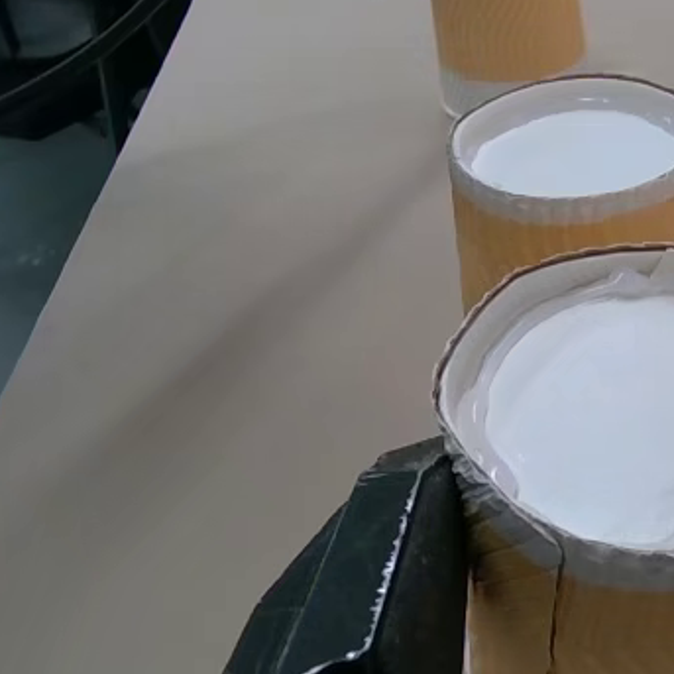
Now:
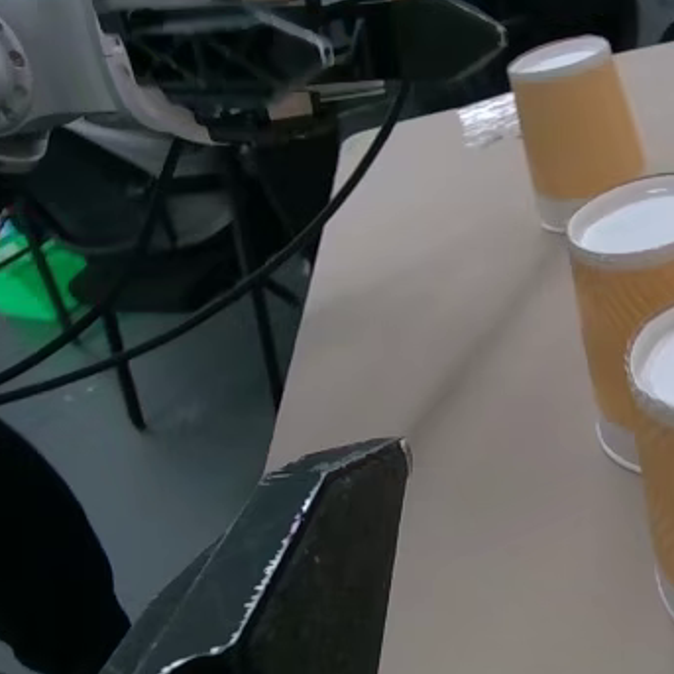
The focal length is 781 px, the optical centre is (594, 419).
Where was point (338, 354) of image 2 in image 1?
[139, 240]
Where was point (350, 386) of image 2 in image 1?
[145, 288]
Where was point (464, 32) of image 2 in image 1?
out of view
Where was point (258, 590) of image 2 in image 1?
on the gripper
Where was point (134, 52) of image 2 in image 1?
out of view
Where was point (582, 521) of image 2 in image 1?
hidden
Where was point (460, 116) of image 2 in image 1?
out of view
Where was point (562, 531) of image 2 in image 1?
hidden
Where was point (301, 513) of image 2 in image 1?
on the gripper
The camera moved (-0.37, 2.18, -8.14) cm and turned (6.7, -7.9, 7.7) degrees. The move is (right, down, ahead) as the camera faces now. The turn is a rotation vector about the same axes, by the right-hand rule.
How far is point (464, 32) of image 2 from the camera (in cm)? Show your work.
Same point in image 1: out of view, so can't triangulate
Depth ≈ 26.6 cm
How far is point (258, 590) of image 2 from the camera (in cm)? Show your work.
Same point in image 1: it moves with the camera, so can't triangulate
Depth ≈ 6.2 cm
